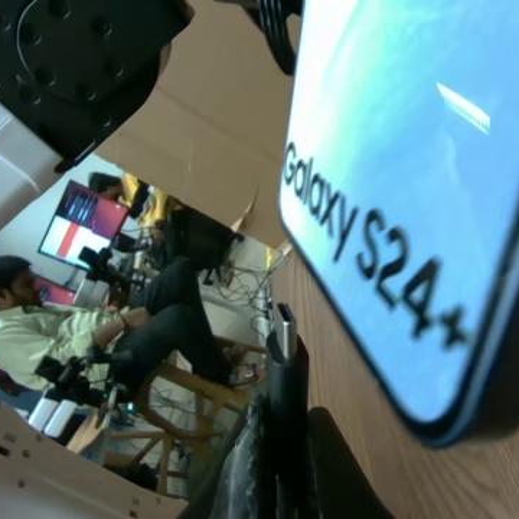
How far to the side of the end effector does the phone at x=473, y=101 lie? Right by 1.5 centimetres
